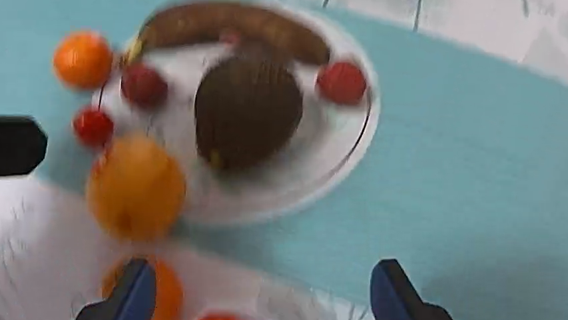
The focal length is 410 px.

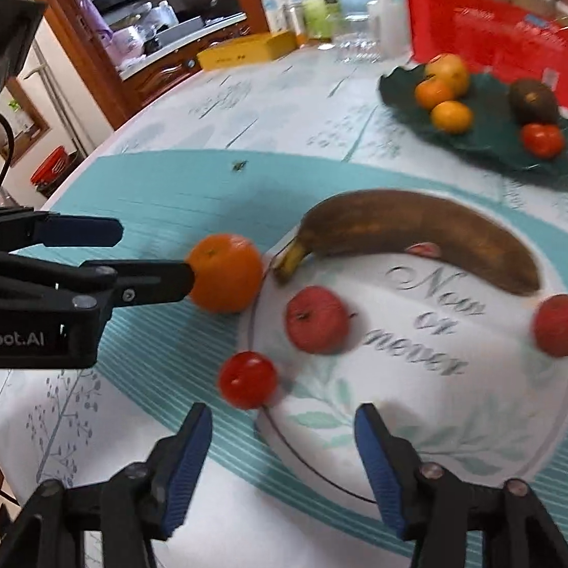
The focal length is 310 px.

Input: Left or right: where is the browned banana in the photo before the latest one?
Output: left
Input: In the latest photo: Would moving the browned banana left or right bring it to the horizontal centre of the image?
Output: left
